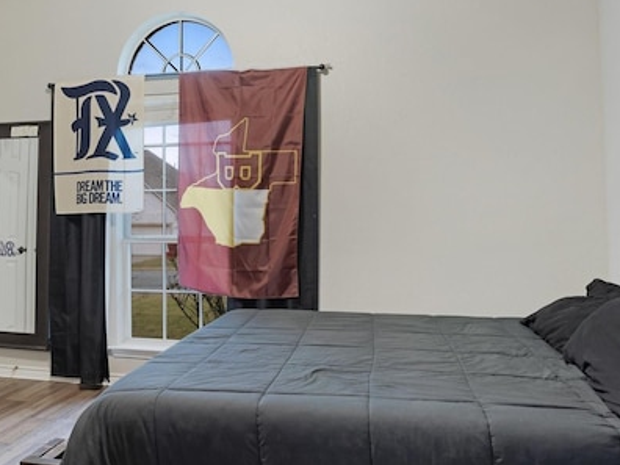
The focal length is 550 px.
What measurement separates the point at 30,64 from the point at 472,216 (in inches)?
131

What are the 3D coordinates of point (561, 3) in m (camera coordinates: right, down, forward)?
(1.48, -1.36, 3.47)

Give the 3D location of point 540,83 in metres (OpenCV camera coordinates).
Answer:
(1.37, -0.89, 3.48)

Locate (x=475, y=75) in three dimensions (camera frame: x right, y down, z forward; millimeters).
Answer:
(1006, -966, 3537)

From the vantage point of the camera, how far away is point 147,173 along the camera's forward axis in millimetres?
4038

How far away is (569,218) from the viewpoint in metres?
3.46

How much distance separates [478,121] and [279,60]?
1.33 m

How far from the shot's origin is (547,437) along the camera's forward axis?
1.33 meters

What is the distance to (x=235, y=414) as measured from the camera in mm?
1396

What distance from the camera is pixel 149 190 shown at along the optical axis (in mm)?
4046

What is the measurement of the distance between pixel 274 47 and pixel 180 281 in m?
1.70

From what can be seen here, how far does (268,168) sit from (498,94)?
58.4 inches

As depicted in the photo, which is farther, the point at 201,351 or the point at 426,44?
the point at 426,44

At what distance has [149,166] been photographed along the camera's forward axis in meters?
4.03

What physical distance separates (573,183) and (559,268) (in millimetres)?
508

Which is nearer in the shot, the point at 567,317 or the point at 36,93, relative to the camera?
the point at 567,317

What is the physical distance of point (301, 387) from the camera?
154 centimetres

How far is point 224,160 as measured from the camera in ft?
12.0

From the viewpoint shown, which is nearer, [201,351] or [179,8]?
[201,351]

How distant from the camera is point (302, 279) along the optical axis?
3615mm

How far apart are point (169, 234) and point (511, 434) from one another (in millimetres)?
3105
